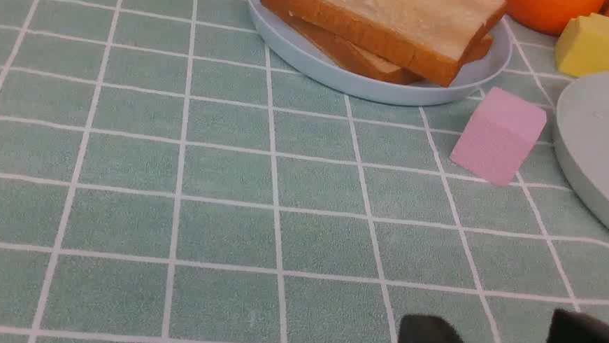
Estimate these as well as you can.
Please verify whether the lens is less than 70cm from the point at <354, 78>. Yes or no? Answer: yes
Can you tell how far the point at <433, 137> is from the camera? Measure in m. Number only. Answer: 0.373
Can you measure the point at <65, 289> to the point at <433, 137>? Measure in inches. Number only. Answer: 8.9
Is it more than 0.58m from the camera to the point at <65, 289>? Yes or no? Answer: no
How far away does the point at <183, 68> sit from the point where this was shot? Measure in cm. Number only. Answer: 36.1
